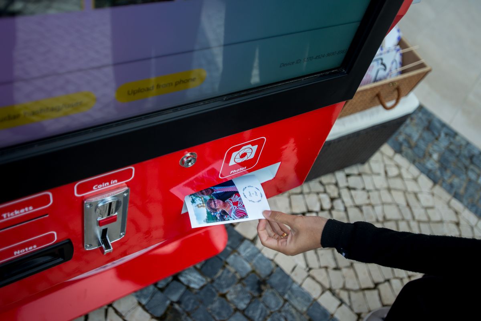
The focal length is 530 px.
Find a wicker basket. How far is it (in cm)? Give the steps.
Location: (390, 85)
Edges: (340, 116), (423, 61)
Size in the image = sqrt((423 - 340)**2 + (116 - 61)**2) = 100 px
Actual size ~ 24.8 cm
Depth = focal length * actual size / size in the image = 530 * 24.8 / 100 = 131.4 cm
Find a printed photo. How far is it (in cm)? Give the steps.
Location: (227, 202)
Edges: (189, 211), (264, 194)
Size in the image = sqrt((264 - 189)**2 + (211 - 194)**2) = 77 px
Actual size ~ 14.0 cm
Depth = focal length * actual size / size in the image = 530 * 14.0 / 77 = 96.4 cm
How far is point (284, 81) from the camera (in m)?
0.81
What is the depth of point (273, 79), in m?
0.80
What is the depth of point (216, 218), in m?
0.93
